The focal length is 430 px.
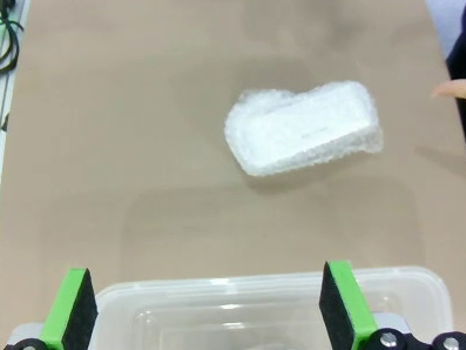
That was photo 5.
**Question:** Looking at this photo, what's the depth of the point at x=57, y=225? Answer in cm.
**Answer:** approx. 48.7 cm

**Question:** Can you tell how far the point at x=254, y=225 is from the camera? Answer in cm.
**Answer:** approx. 47.3 cm

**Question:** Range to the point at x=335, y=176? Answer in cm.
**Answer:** approx. 48.2 cm

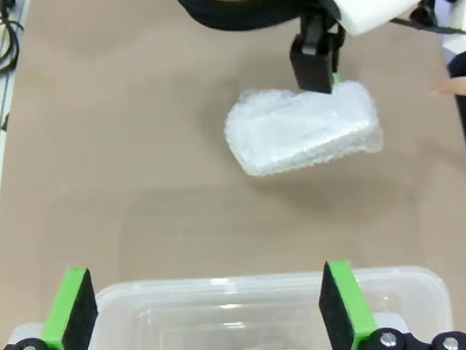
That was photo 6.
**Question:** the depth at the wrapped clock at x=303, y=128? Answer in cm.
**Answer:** approx. 41.3 cm

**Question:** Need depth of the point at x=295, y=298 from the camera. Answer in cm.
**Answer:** approx. 44.8 cm

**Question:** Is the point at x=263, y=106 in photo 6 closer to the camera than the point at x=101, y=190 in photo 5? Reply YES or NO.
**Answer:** YES

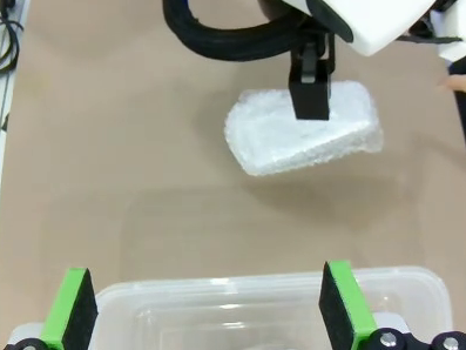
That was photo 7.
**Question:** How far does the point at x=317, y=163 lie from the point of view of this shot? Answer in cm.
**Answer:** approx. 48.7 cm

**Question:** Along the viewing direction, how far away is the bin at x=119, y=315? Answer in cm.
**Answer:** approx. 40.0 cm

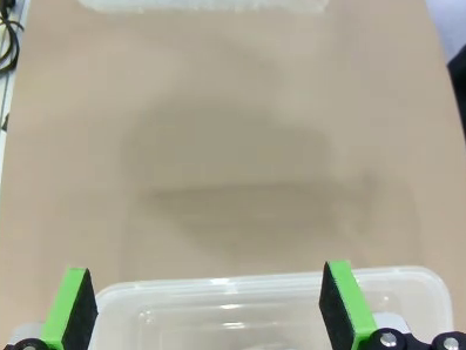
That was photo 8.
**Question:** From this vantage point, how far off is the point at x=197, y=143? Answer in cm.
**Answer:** approx. 50.2 cm

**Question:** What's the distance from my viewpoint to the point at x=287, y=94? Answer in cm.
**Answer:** approx. 51.2 cm

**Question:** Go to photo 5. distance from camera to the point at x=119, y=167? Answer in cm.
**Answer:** approx. 50.1 cm

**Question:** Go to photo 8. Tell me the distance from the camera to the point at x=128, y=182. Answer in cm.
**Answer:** approx. 49.6 cm

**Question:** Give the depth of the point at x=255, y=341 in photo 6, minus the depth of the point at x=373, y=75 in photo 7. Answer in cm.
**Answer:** -6.8 cm

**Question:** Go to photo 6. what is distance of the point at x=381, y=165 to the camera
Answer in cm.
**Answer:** approx. 48.2 cm

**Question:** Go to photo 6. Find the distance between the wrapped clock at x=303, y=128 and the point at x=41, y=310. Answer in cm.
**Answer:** approx. 36.5 cm

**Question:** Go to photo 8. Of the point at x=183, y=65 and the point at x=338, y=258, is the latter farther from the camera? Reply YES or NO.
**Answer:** NO

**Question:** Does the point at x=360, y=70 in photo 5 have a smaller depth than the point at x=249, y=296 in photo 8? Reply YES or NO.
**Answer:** NO

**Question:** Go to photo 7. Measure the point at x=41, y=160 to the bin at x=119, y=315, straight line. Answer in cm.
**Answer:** approx. 23.6 cm

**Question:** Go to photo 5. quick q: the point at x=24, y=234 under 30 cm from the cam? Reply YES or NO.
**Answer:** NO

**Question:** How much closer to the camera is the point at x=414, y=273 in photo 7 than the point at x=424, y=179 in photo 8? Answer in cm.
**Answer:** 12.4 cm

